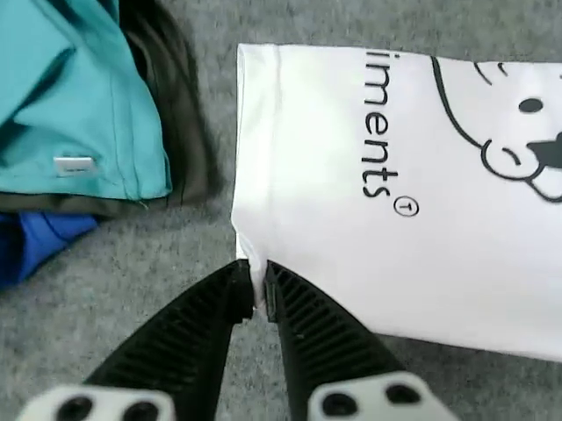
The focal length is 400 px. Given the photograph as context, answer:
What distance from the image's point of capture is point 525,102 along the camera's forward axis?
0.20 m

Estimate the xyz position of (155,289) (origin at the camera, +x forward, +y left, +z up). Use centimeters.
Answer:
(19.3, 5.6, -4.1)

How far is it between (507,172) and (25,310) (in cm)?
23.9

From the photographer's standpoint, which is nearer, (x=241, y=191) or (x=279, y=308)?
(x=279, y=308)

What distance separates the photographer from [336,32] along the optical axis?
21.2 centimetres

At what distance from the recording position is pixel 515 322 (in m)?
0.18

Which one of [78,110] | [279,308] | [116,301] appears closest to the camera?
[279,308]

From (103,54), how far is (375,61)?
12.7 centimetres

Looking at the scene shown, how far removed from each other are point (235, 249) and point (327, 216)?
48 millimetres

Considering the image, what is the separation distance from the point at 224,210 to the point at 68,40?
0.10 meters

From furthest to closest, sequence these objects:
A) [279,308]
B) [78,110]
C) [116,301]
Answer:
[116,301] > [78,110] > [279,308]

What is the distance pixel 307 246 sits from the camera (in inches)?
7.21

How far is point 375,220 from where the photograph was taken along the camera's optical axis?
18.5 centimetres

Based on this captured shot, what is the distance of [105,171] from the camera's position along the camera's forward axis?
6.60 inches

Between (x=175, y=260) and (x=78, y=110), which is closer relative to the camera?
(x=78, y=110)

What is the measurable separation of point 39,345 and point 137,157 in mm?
106

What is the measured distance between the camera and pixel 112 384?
0.08 metres

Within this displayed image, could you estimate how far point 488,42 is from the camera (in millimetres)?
213

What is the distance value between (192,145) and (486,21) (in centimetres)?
17.0

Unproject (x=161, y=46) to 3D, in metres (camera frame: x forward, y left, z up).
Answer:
(0.191, 0.053, 0.076)

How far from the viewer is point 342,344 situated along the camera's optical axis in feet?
0.30

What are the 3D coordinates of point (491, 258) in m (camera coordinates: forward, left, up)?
(0.181, -0.099, -0.024)
